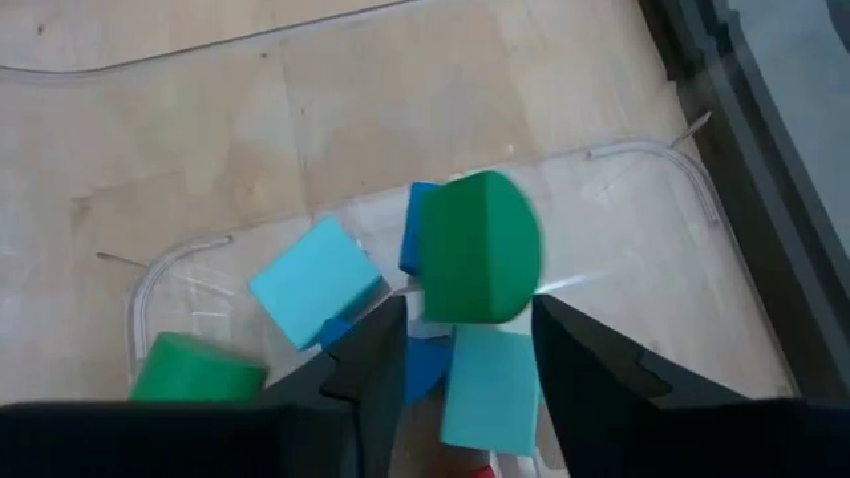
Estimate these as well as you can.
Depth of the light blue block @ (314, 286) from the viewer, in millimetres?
142
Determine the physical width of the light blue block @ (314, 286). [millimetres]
36
